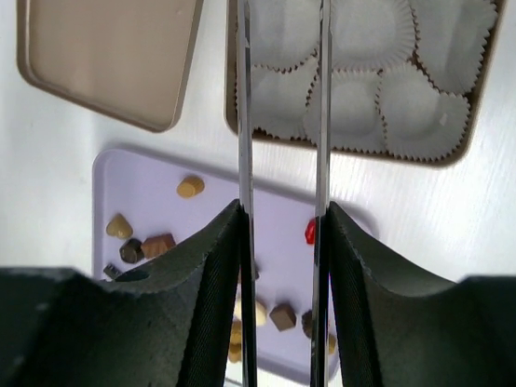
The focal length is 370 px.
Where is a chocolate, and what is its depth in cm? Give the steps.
Position in the image: (282, 314)
Endpoints: (277, 306), (290, 328)
Size in pixels = √((290 - 277)² + (328 - 306)²) = 26 px
Actual size ≈ 2.6 cm
Distance = focal length × actual size / size in pixels = 370 × 2.6 / 26 = 37.0 cm
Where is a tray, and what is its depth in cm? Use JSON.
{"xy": [108, 9], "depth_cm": 33.9}
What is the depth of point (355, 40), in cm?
29.0
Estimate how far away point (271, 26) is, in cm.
29.6
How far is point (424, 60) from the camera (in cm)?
27.7
